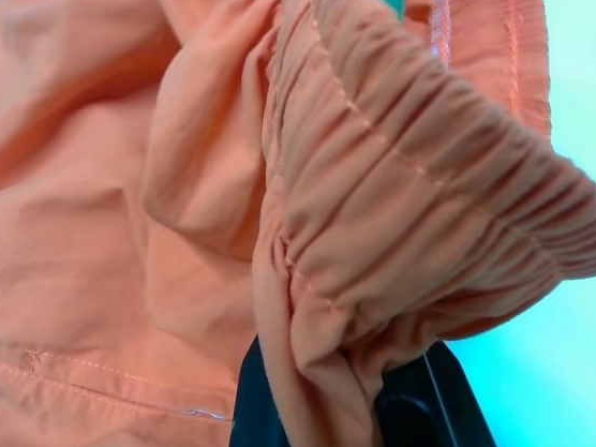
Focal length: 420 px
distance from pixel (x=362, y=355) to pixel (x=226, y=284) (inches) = 2
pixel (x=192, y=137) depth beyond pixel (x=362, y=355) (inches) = 1
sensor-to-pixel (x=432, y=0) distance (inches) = 3
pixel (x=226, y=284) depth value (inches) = 4
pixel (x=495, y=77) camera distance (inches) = 3
